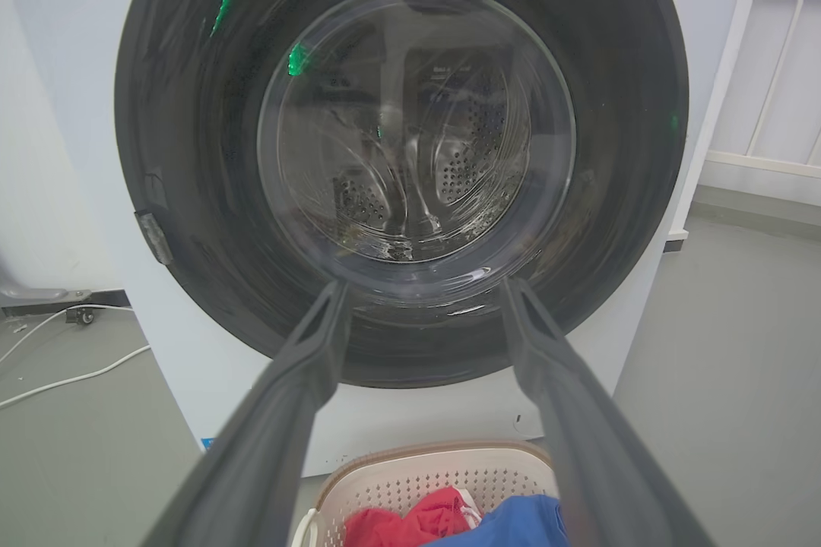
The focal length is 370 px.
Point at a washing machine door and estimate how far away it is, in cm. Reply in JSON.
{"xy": [188, 190], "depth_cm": 30.8}
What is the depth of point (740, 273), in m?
1.122
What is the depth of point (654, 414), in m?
0.689
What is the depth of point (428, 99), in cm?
36.0
